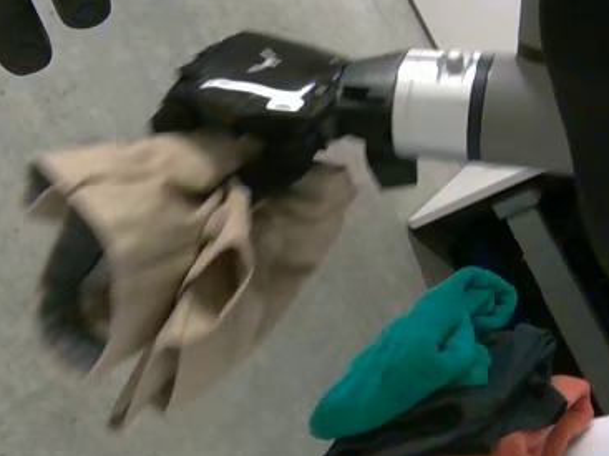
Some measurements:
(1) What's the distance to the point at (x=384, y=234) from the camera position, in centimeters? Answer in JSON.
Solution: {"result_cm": 166.9}
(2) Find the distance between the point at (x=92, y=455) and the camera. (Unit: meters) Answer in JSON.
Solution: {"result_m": 0.786}
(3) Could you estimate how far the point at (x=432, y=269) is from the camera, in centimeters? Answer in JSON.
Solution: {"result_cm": 183.0}
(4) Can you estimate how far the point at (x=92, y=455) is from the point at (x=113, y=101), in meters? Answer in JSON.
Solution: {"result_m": 0.554}
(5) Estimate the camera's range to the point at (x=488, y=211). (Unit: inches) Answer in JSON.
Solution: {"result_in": 74.5}
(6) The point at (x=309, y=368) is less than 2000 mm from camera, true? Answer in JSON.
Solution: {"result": true}
